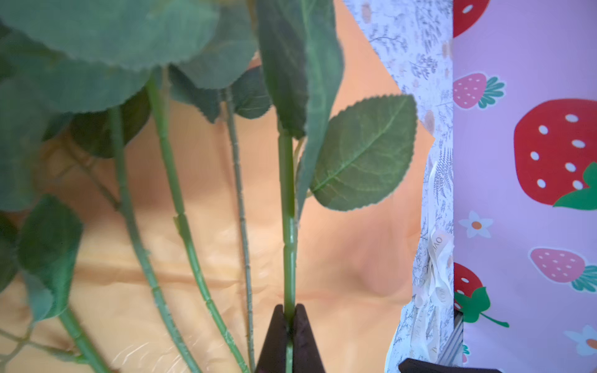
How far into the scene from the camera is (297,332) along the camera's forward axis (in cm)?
7.5

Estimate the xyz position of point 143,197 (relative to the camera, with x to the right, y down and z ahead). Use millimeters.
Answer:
(-85, 1, 121)

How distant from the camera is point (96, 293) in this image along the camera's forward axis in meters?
0.11

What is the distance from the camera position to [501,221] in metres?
0.45

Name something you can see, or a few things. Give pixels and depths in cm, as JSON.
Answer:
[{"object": "crumpled white ribbon", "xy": [436, 274], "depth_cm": 39.0}]

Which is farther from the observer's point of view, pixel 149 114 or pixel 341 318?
pixel 341 318

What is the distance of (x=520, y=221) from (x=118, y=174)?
0.65m

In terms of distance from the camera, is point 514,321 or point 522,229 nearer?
point 522,229

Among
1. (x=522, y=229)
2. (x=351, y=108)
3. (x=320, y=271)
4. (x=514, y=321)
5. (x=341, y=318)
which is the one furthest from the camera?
(x=514, y=321)

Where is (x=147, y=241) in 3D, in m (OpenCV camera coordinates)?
(-0.085, 0.026, 0.124)

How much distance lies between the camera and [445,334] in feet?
1.58

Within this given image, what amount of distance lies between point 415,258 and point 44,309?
435 mm

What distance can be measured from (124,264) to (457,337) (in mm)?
746

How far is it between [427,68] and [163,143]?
16.01 inches

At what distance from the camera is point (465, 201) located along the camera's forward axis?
49.2 centimetres

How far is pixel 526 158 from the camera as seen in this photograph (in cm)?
40.3

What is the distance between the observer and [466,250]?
514mm

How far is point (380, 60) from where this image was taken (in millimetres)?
259
